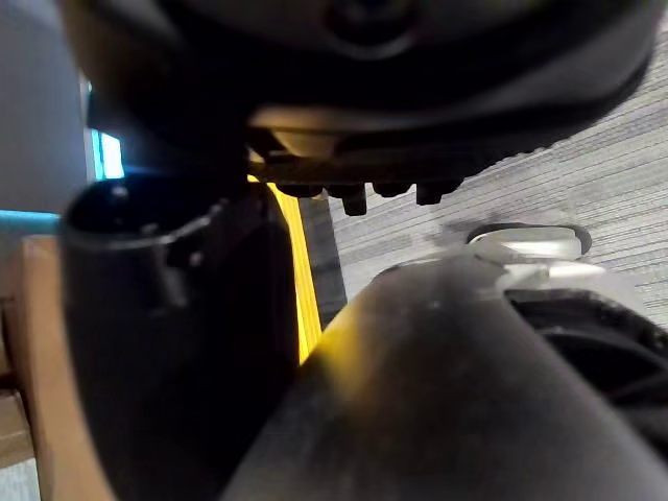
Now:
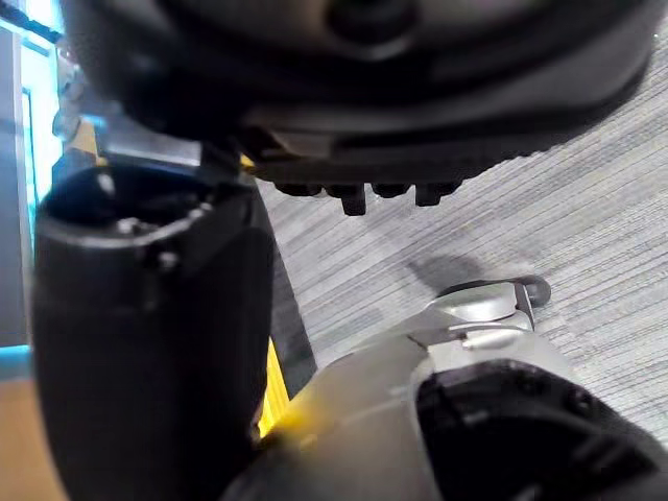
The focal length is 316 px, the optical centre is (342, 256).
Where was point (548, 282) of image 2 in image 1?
[591, 238]
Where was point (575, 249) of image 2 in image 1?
[632, 209]
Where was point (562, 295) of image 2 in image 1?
[601, 254]
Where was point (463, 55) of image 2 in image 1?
on the gripper
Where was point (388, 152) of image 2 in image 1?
on the gripper
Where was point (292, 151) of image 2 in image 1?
on the gripper
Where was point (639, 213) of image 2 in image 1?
out of view
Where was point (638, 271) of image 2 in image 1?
out of view
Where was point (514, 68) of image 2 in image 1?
on the gripper
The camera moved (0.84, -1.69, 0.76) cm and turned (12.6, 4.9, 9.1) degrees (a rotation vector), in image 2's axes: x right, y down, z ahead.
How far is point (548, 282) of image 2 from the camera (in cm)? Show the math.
Same point in image 1: (591, 238)
Lens distortion: small
Without the rotation = (591, 238) rotated by (-12.6, -4.9, -9.1) degrees = (549, 272)
Parallax in y = 272 − 282 = -10 px
Pixels from centre = 272 − 256 = 16 px
Depth = (focal length × move down − pixels from centre × move ahead) / parallax = (316 × (-1.69) − 16 × 0.76) / (-10) = (-534.04 − 12.16) / (-10) = -546.2 / (-10) = 54.6 cm
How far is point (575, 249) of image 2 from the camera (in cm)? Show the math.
Same point in image 1: (632, 209)
Lens distortion: small
Without the rotation = (632, 209) rotated by (-12.6, -4.9, -9.1) degrees = (576, 240)
Parallax in y = 240 − 249 = -9 px, too small to triangulate
Depth by eye ≈ 54.1 cm
